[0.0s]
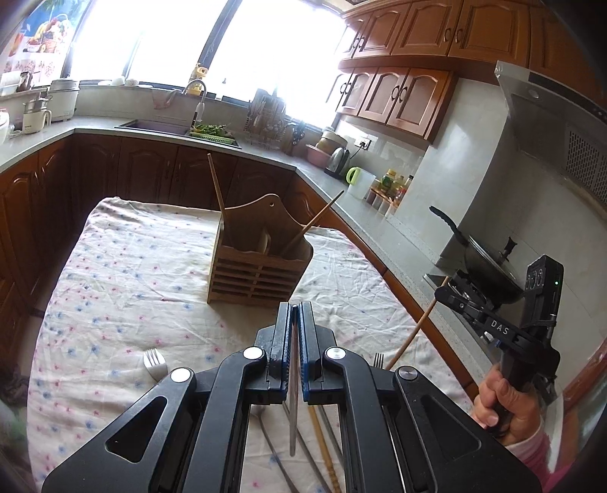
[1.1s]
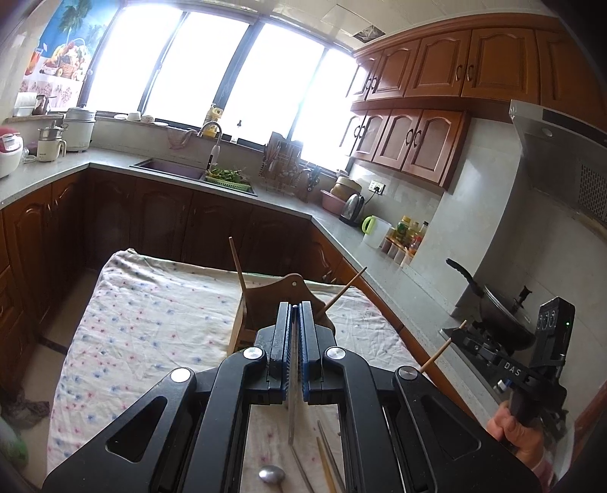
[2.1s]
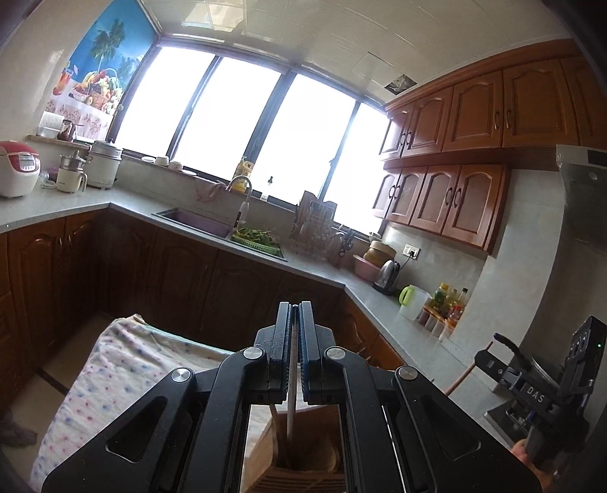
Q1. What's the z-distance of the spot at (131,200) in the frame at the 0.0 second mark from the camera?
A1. Close to 45.0 inches.

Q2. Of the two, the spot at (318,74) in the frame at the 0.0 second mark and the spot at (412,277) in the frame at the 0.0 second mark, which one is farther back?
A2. The spot at (318,74) in the frame at the 0.0 second mark, it's more distant.

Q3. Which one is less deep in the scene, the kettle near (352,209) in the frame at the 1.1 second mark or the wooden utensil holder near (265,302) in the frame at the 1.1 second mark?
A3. Closer: the wooden utensil holder

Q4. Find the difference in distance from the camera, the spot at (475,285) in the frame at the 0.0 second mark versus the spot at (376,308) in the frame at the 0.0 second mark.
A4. 3.7 inches, approximately.

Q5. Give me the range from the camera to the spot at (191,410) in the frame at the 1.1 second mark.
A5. The camera is 2.1 inches from the spot at (191,410) in the frame at the 1.1 second mark.

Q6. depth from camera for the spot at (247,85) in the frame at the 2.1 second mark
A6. 64.1 inches or so.

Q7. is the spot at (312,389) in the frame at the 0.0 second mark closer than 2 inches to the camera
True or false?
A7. False

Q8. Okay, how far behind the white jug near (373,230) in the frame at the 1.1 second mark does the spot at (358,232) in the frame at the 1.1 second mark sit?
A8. Around 10.2 inches deeper.

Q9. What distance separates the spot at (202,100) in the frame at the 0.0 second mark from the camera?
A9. Roughly 51.4 inches from the viewpoint.

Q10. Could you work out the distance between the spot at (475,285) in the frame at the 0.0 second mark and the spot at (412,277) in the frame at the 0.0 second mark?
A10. Straight line: 10.9 inches.

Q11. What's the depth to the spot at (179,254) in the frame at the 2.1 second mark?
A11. 44.1 inches from the camera.

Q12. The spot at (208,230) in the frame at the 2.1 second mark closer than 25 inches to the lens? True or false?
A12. False

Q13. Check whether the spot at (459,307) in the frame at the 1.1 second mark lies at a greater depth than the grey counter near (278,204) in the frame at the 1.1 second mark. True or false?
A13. False

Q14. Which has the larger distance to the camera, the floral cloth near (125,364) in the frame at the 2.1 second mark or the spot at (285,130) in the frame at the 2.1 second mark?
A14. That would be the spot at (285,130) in the frame at the 2.1 second mark.

